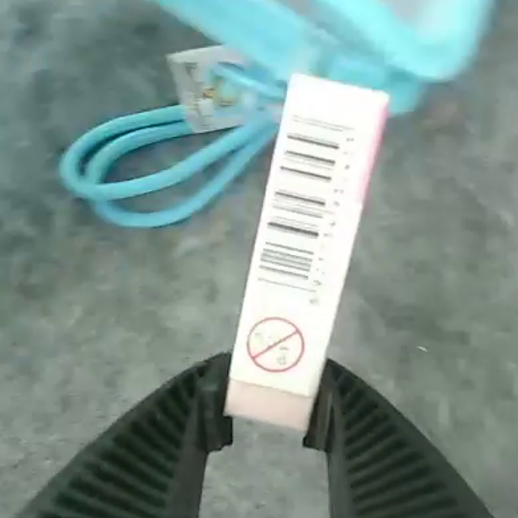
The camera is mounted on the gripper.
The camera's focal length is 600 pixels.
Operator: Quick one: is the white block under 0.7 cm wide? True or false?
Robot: False
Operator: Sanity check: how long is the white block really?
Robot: The length of the white block is about 6.4 cm.
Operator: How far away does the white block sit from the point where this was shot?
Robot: The range from the camera to the white block is 10.8 cm.
